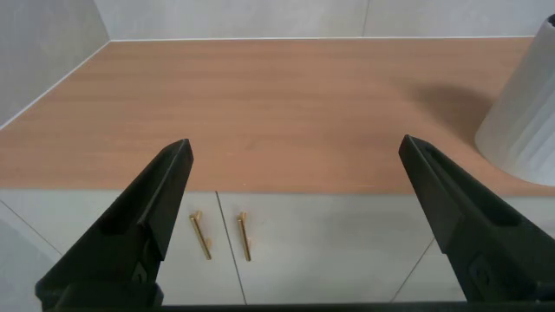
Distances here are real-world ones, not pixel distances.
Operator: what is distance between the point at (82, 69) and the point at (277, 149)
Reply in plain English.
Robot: roughly 614 mm
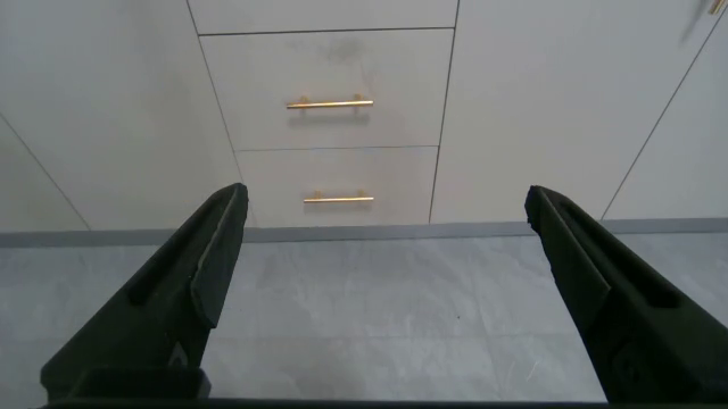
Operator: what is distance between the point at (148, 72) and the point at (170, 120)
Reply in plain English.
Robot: roughly 97 mm
